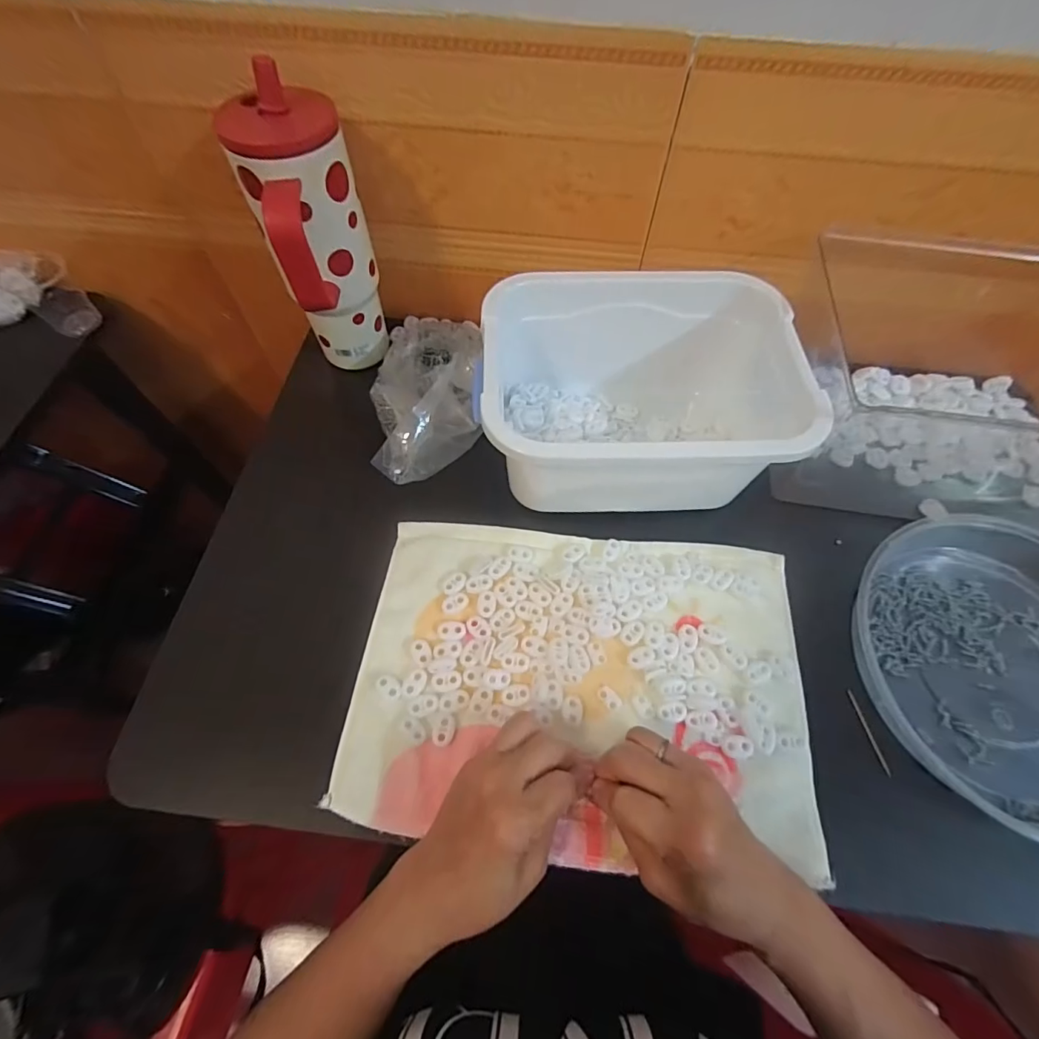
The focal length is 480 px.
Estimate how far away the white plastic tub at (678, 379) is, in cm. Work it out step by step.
Edges: (479, 402), (831, 402)
True size ≈ 30.6 cm
Apparent size = 831 - 479 = 352 px
Distance = focal length * true size / apparent size = 480 * 30.6 / 352 = 41.7 cm
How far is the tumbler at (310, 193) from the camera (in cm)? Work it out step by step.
Edges: (253, 59), (384, 356)
True size ≈ 28.2 cm
Apparent size = sqrt((384 - 253)^2 + (356 - 59)^2) = 325 px
Distance = focal length * true size / apparent size = 480 * 28.2 / 325 = 41.6 cm
